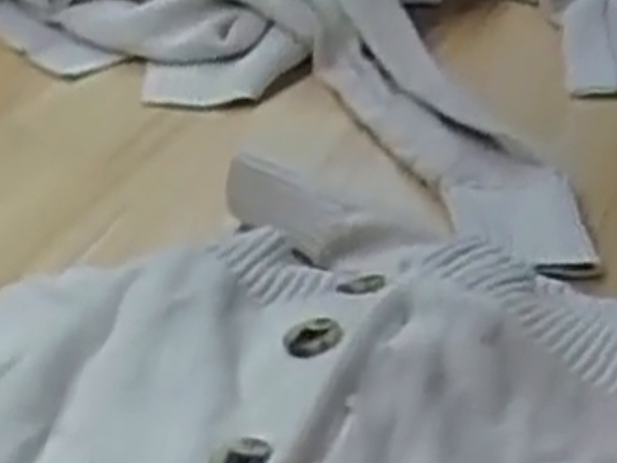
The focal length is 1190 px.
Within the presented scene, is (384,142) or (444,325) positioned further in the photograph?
(384,142)

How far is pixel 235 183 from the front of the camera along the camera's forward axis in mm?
686

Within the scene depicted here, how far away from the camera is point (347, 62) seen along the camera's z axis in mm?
816

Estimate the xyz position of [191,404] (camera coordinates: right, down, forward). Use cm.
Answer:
(-4.8, 7.1, 49.7)

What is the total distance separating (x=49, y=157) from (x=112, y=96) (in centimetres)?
8.7

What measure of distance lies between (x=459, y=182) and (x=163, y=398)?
11.43 inches

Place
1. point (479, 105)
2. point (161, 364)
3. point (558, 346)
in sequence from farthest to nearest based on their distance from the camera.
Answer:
1. point (479, 105)
2. point (558, 346)
3. point (161, 364)

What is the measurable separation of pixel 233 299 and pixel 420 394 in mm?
109

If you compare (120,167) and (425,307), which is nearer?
(425,307)

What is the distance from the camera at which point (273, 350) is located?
1.772 feet

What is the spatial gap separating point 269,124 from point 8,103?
7.92 inches

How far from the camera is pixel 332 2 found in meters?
0.829

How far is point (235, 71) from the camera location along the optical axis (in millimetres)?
842

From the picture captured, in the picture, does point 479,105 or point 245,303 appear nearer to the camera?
point 245,303

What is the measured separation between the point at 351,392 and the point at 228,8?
440 millimetres

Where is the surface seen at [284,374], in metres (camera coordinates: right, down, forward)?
(-0.010, 0.062, 0.519)

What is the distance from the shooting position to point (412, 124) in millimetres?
772

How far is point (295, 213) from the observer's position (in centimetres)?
67.6

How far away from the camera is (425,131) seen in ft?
2.493

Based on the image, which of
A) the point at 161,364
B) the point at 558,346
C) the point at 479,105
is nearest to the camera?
the point at 161,364

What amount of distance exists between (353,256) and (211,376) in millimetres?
165

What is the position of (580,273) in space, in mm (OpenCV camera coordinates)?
(152, 23, 663)

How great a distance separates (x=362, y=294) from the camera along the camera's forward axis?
588mm
